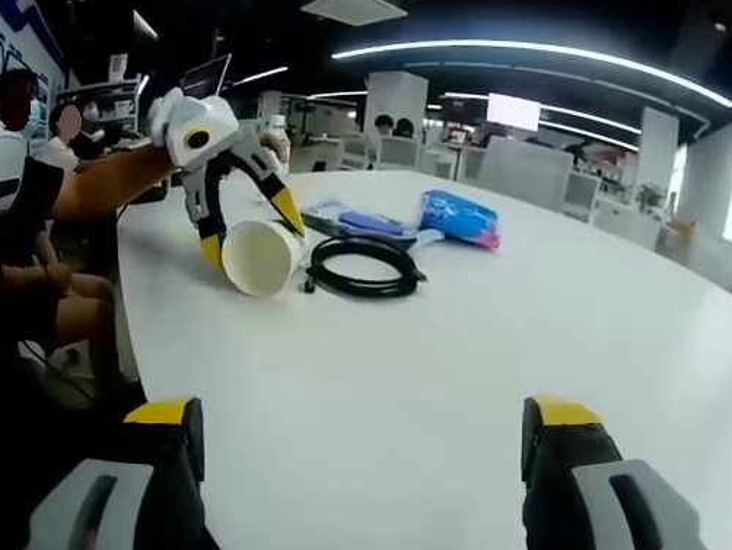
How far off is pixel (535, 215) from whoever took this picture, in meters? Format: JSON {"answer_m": 0.879}
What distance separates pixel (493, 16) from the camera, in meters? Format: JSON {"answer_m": 2.442}
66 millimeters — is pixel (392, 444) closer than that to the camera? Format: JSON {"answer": false}
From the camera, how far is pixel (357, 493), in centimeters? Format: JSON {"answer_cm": 12.6}
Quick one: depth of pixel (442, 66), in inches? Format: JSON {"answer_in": 156.4}
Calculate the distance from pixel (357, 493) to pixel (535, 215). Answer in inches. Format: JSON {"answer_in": 38.7}
